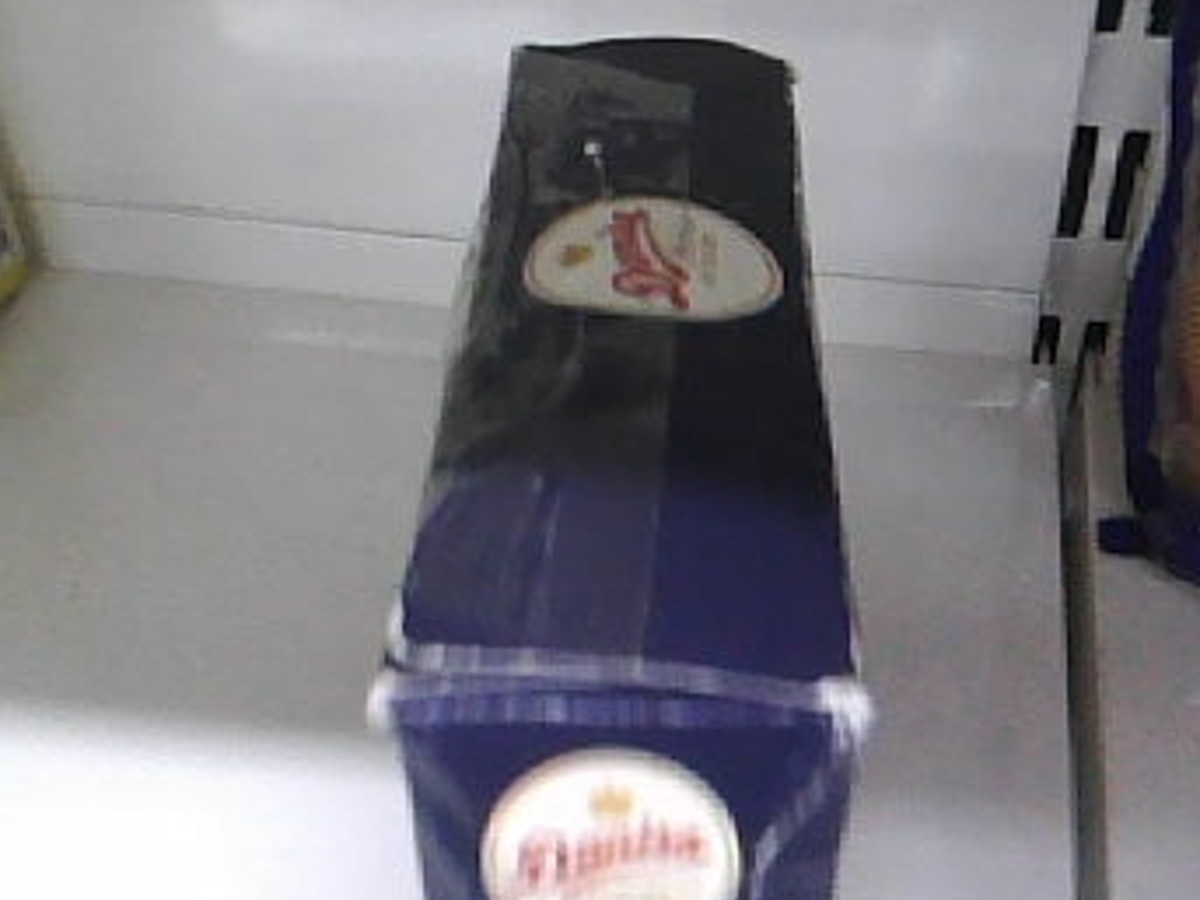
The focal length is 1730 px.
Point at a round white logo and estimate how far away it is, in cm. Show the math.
Position in the image: (610, 849)
Edges: (481, 857), (739, 857)
Size in the image = 739 - 481 = 258 px
True size ~ 2.4 cm
Depth = focal length * true size / size in the image = 1730 * 2.4 / 258 = 16.1 cm
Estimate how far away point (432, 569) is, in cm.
16.0
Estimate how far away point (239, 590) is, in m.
0.361
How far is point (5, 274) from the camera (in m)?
0.439
